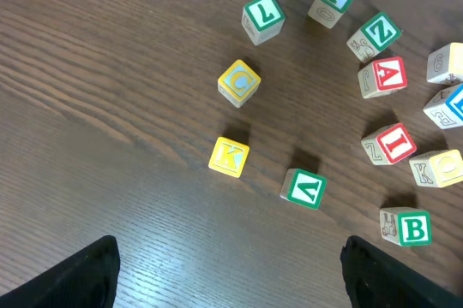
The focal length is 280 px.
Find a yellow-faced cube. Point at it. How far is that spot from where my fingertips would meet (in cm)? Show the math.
Where the fingertips would meet: pixel (225, 252), depth ≈ 9.5 cm
Yellow-faced cube: pixel (229, 156), depth ≈ 25.1 cm
Forward = object depth − fingertip depth = 25.1 − 9.5 = 15.6 cm
Right of the fingertips ≈ 0.2 cm
Down from the fingertips ≈ -3.1 cm
Distance = √(forward² + right² + down²) = √(15.6² + 0.2² + (-3.1)²) = 15.9 cm
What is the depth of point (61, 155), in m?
0.277
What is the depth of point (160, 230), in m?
0.276
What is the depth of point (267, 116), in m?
0.284
